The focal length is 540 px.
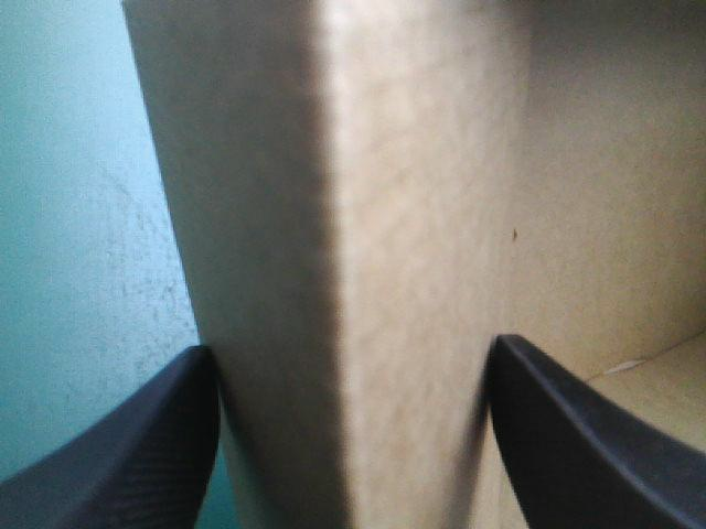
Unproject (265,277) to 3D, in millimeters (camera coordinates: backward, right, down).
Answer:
(-79, -12, 6)

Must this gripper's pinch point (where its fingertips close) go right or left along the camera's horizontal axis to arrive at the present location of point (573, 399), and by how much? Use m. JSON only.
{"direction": "right", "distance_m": 0.034}

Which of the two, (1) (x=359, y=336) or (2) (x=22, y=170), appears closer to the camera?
(1) (x=359, y=336)

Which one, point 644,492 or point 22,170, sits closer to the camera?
point 644,492

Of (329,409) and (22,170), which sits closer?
(329,409)

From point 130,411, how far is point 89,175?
1.134 feet

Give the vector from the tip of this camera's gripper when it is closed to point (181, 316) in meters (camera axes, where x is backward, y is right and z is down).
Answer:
(-0.249, -0.114, 0.022)

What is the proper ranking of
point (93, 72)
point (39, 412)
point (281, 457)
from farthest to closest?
1. point (93, 72)
2. point (39, 412)
3. point (281, 457)

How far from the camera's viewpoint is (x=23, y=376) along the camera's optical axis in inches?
12.64

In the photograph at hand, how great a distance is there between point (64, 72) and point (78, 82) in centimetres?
1.3

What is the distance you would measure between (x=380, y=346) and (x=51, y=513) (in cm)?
4.3

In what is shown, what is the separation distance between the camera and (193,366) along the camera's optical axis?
0.341 ft

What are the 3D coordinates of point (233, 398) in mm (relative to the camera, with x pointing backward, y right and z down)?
(-111, -23, 33)

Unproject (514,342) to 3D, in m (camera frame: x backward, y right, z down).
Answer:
(-0.112, 0.034, 0.021)

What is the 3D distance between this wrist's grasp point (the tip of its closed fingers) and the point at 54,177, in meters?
0.341

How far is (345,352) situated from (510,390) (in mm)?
50

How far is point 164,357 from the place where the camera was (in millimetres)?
353

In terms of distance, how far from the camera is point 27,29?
0.429 metres

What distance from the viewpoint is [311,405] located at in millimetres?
78

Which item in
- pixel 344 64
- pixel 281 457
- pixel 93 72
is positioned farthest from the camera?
pixel 93 72

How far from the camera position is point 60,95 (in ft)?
1.354

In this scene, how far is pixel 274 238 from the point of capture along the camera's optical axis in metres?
0.073

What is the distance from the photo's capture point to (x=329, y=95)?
6.0cm

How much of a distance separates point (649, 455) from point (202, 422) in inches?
2.99

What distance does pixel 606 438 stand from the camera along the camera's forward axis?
0.252ft

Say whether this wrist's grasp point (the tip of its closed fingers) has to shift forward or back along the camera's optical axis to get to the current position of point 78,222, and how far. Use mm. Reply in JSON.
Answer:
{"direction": "forward", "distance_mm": 254}

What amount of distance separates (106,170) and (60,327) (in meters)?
0.120
